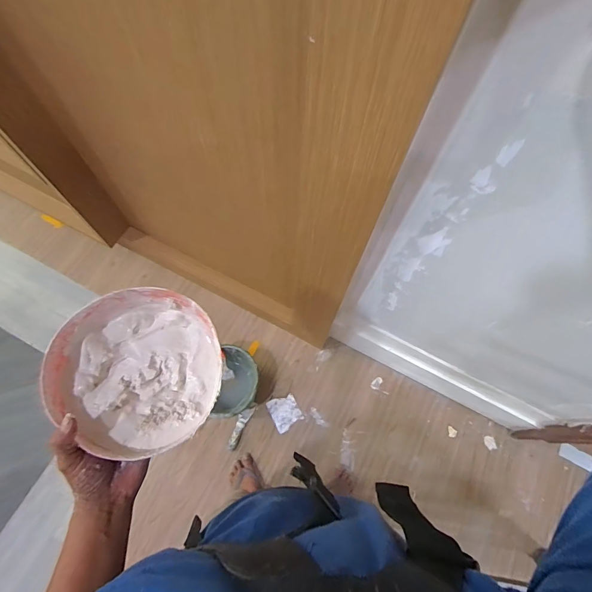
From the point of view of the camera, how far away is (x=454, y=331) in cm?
121.7

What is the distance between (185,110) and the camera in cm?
72.0

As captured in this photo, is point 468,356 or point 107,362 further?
point 468,356

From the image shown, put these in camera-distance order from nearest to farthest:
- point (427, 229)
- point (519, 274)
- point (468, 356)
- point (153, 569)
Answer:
point (153, 569)
point (427, 229)
point (519, 274)
point (468, 356)

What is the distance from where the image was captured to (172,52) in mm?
585

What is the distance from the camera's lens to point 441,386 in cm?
143.4

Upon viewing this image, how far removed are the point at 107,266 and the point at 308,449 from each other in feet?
3.767

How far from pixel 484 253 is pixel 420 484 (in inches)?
33.34

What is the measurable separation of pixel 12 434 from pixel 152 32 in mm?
1488

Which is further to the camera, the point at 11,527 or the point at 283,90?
the point at 11,527

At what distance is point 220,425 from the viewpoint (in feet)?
4.596

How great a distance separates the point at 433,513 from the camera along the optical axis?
4.285 feet

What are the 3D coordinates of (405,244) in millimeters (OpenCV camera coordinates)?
(230, -108, 773)

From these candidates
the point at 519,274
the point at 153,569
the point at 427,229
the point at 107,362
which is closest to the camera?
the point at 153,569

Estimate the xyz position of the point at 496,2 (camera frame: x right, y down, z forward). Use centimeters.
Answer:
(19.7, -28.8, 36.3)

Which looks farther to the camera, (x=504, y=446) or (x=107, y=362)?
(x=504, y=446)

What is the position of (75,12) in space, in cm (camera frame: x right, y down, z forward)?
(-37.0, -47.5, 62.0)

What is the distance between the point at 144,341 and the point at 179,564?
30.6 cm

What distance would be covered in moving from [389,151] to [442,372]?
985 millimetres

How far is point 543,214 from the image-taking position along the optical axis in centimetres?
95.7

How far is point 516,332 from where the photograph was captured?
1089 millimetres

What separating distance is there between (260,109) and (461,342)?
3.168ft

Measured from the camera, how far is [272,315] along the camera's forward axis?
141.3cm
